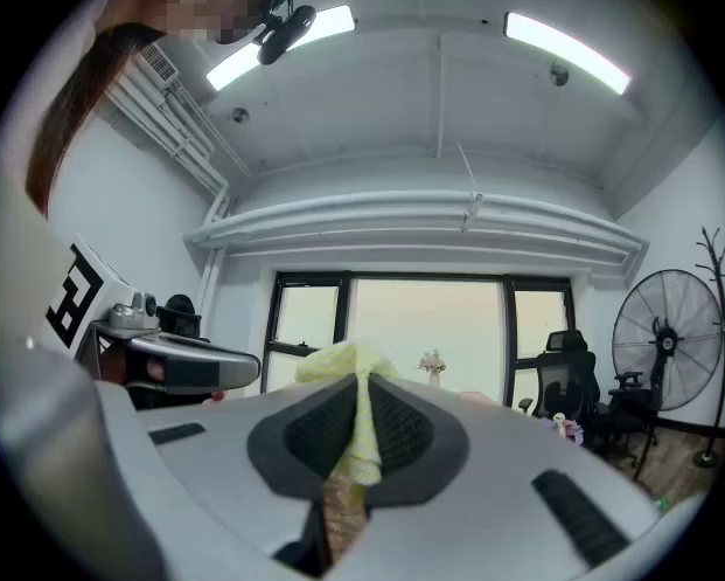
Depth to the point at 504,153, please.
147.1 cm.
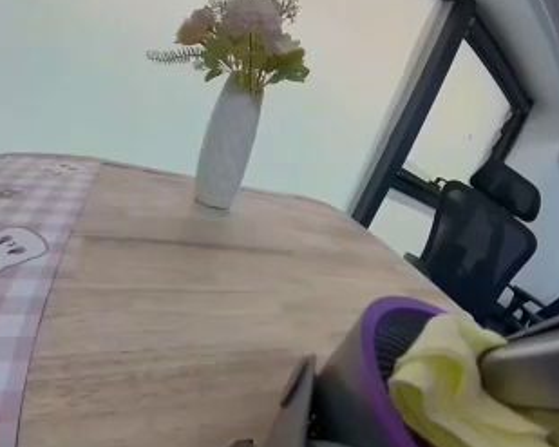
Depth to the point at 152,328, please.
16.9 cm.
